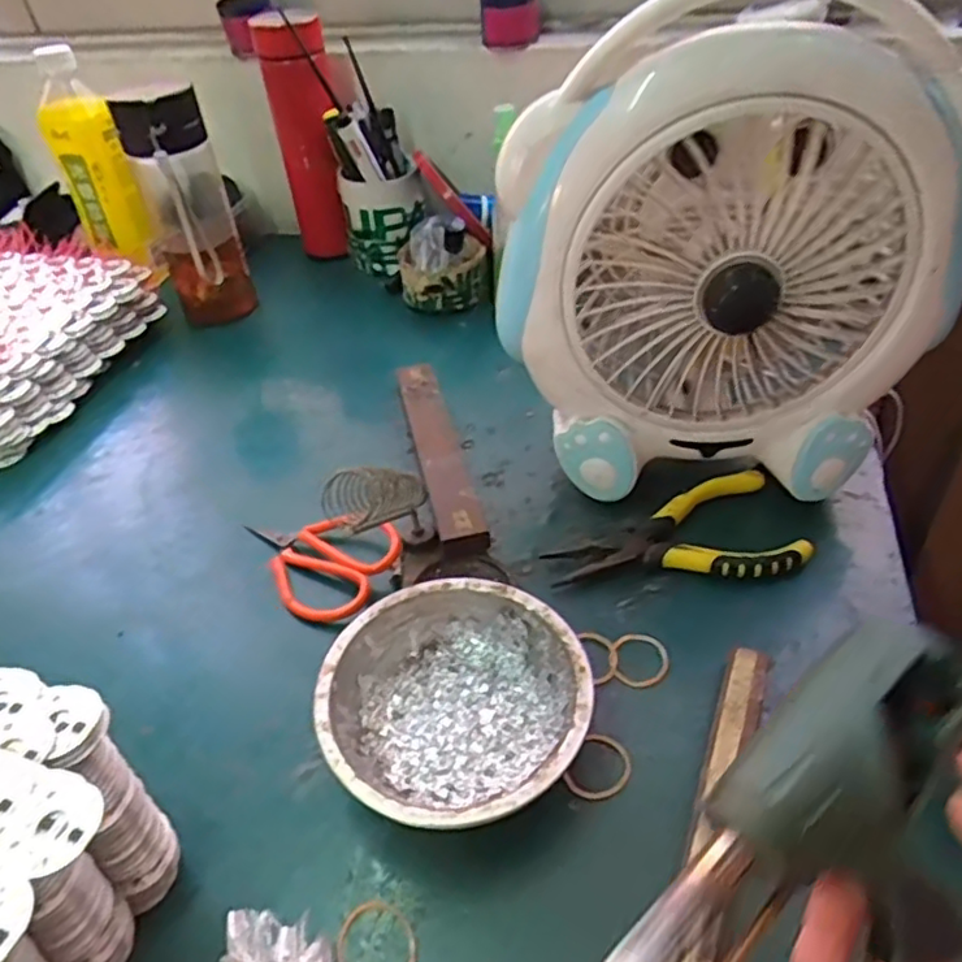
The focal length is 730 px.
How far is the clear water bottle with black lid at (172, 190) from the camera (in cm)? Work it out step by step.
Opposite edges: (147, 86), (222, 323)
Physical span ≈ 21.8 cm
Span in the image = √((222 - 147)² + (323 - 86)²) = 249 px
Distance = focal length · physical span / span in the image = 730 · 21.8 / 249 = 63.9 cm
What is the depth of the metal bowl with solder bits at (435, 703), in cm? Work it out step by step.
Opposite edges: (312, 703), (594, 703)
Physical span ≈ 13.9 cm
Span in the image = 594 - 312 = 282 px
Distance = focal length · physical span / span in the image = 730 · 13.9 / 282 = 36.0 cm
